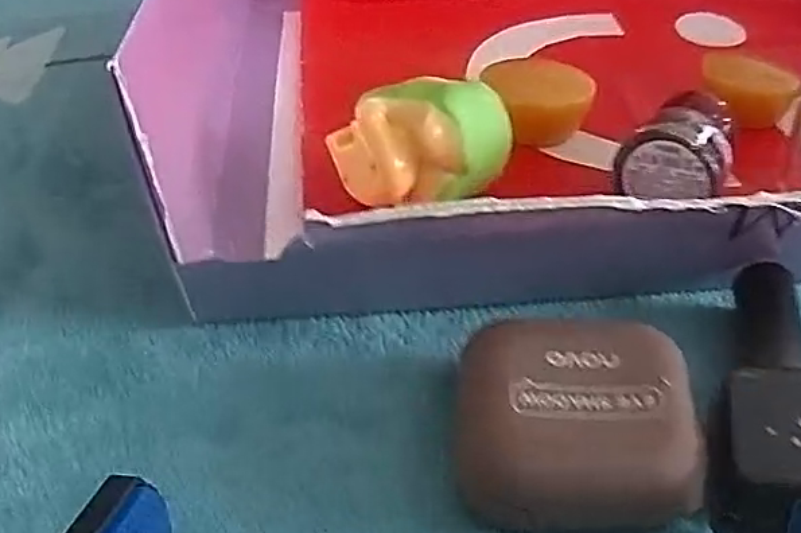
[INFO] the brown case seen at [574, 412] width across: 47 millimeters
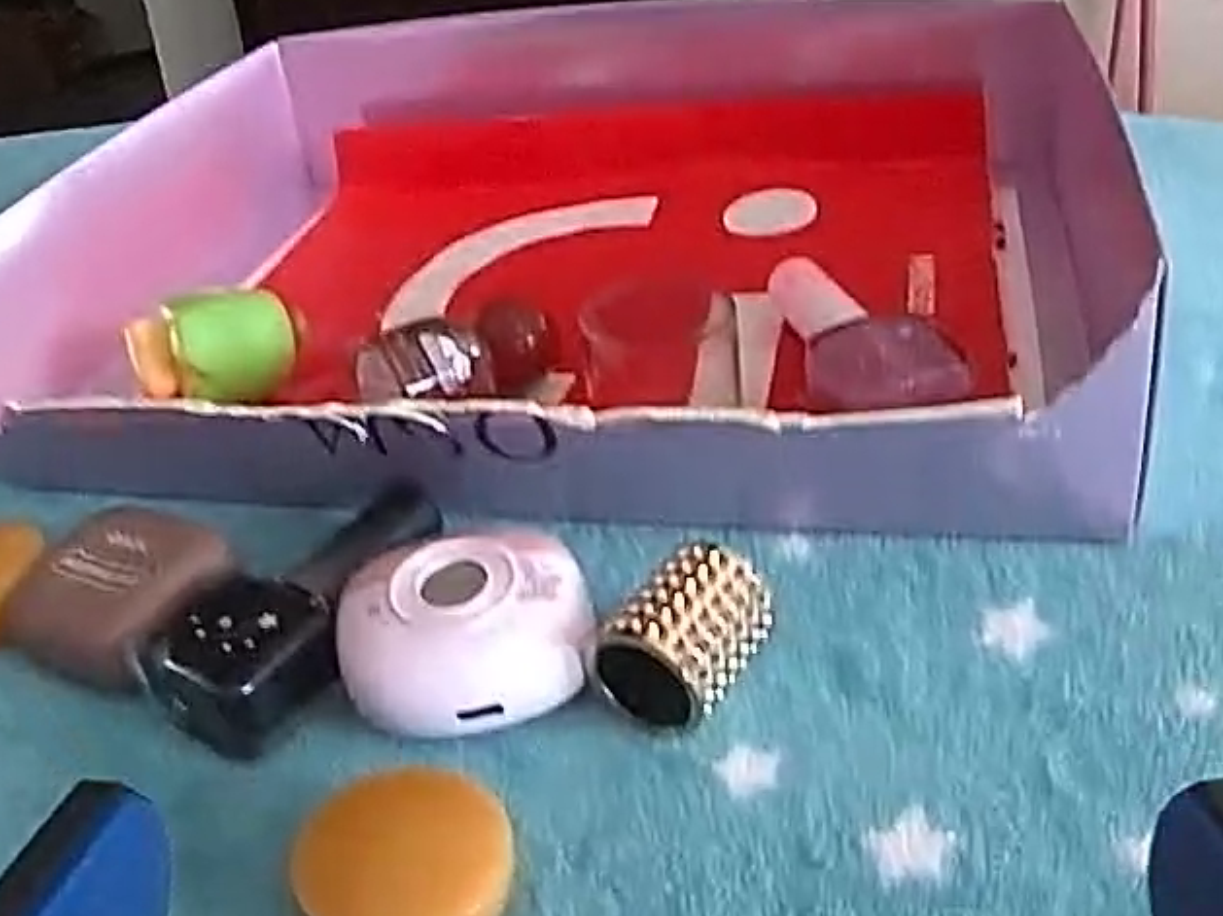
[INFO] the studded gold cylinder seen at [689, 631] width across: 24 millimeters
